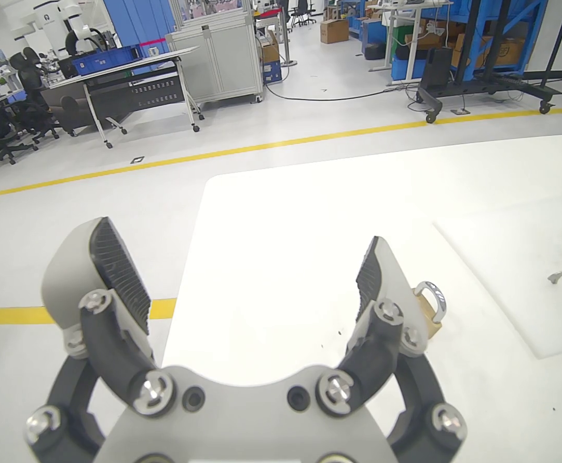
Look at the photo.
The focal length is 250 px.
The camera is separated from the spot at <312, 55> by 173.5 inches.
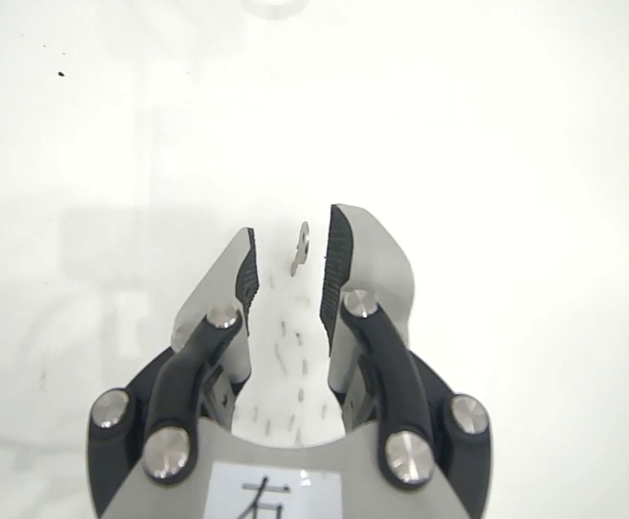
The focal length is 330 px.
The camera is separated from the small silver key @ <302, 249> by 6.4 inches.
